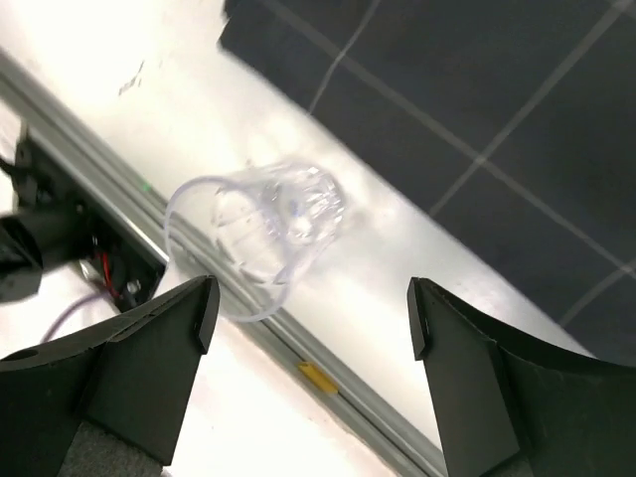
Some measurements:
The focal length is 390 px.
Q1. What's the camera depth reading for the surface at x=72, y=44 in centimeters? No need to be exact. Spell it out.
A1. thirty-two centimetres

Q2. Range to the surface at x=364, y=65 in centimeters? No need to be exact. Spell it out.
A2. twenty-two centimetres

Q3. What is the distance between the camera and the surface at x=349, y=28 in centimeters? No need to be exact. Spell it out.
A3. twenty-two centimetres

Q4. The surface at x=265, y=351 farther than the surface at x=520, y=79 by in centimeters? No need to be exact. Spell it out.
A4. fifteen centimetres

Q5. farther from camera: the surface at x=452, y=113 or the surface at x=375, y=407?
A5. the surface at x=375, y=407

